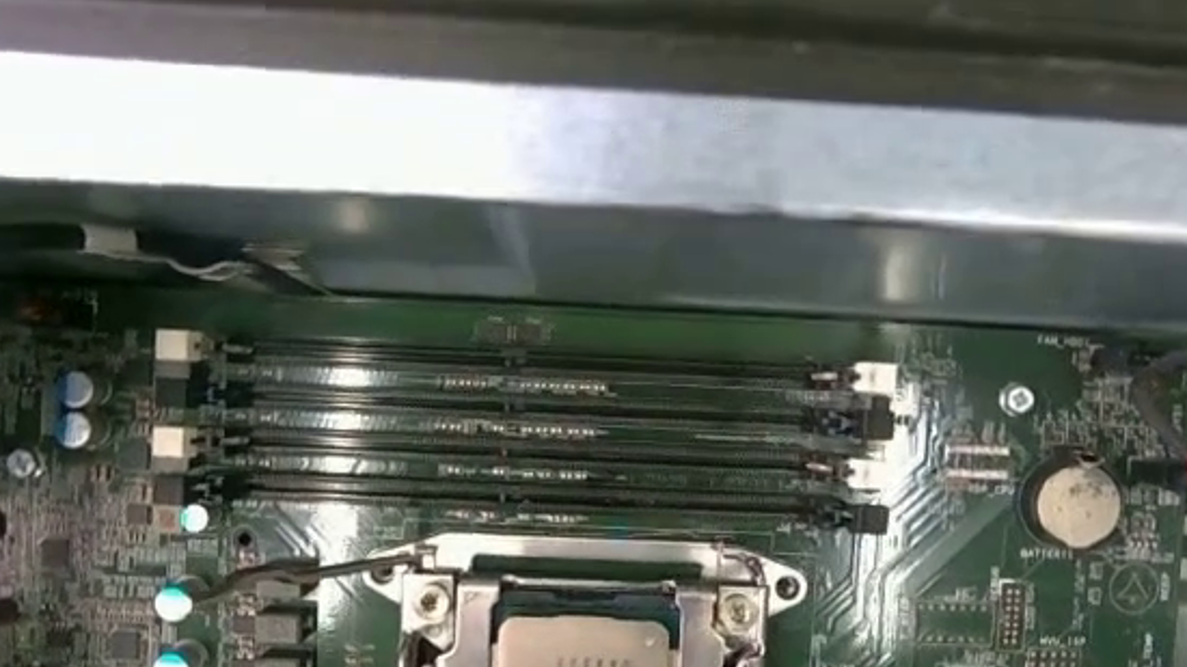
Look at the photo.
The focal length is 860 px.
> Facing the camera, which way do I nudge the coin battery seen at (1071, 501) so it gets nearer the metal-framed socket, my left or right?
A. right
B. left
A
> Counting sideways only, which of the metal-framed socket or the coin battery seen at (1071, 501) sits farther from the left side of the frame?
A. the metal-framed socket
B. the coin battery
B
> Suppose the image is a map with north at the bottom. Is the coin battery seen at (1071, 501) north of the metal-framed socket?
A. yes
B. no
B
